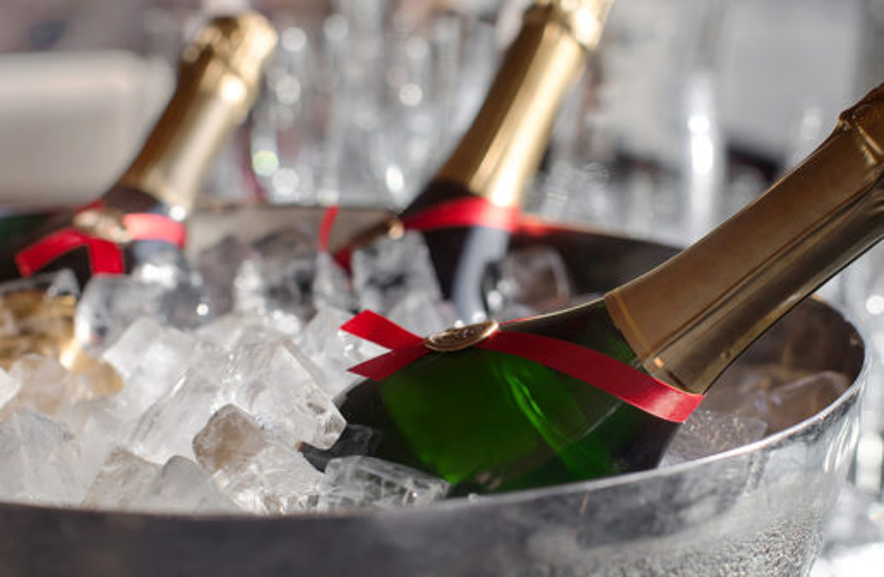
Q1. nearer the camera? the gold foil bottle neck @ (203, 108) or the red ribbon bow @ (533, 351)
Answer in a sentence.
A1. Pretty sure it's the red ribbon bow.

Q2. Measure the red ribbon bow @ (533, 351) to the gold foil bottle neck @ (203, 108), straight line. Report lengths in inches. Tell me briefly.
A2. 9.5 inches or so.

